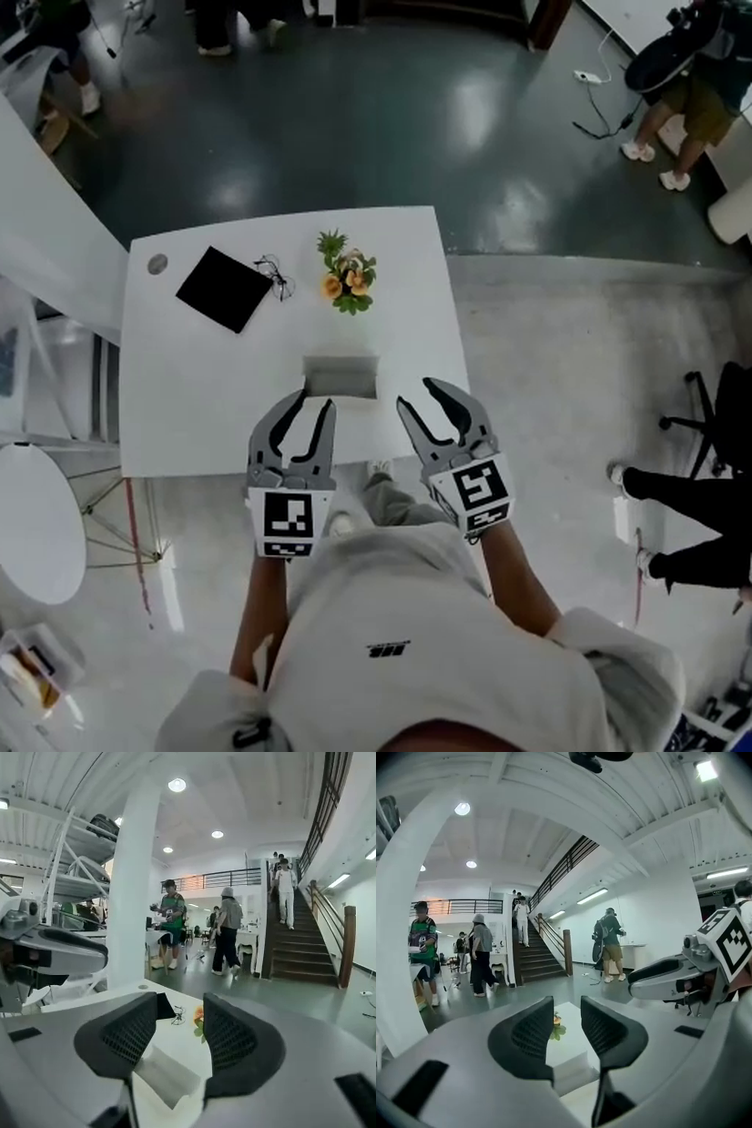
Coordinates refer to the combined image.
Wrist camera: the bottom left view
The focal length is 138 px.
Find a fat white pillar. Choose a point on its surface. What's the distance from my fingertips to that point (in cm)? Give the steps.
Where the fingertips would meet: at (171, 992), depth ≈ 10.7 cm
Fat white pillar: at (131, 888), depth ≈ 103.2 cm
Ahead = object depth − fingertip depth = 103.2 − 10.7 = 92.5 cm
Right of the fingertips ≈ -37.5 cm
Down from the fingertips ≈ -35.1 cm
Straight-line distance = √(ahead² + right² + down²) = √(92.5² + (-37.5)² + (-35.1)²) = 105.8 cm
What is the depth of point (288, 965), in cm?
204.8
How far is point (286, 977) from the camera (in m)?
1.947
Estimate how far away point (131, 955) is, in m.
1.059
